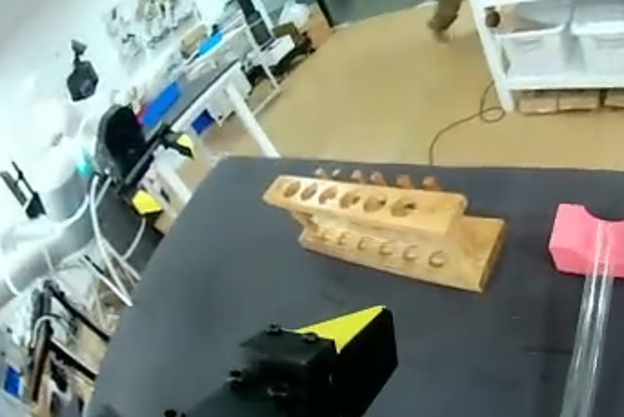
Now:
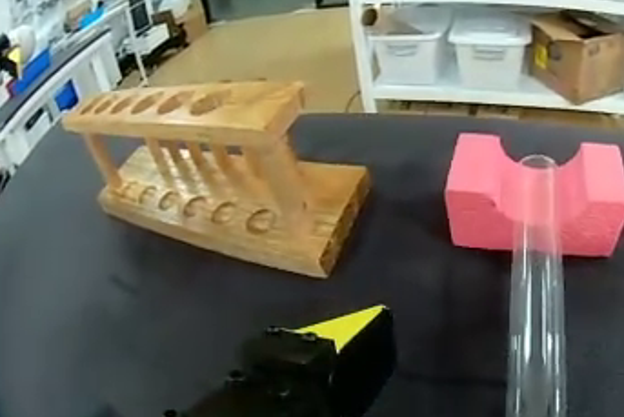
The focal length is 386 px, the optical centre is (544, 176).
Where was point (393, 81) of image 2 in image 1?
[524, 72]
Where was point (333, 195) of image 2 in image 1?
[484, 241]
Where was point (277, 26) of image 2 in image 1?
[402, 22]
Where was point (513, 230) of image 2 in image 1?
[588, 269]
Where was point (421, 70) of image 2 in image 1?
[549, 60]
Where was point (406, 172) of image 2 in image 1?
[528, 218]
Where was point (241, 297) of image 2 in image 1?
[427, 304]
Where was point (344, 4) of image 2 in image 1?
out of view
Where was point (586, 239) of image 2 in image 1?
out of view
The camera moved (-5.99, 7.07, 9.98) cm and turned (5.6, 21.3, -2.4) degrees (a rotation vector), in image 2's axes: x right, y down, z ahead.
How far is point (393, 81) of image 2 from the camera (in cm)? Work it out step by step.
In image 1: (524, 72)
Lens distortion: too large to triangulate
Depth ≈ 145.5 cm
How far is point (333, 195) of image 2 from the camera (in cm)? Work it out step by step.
In image 1: (484, 241)
Lens distortion: too large to triangulate
Depth ≈ 17.8 cm
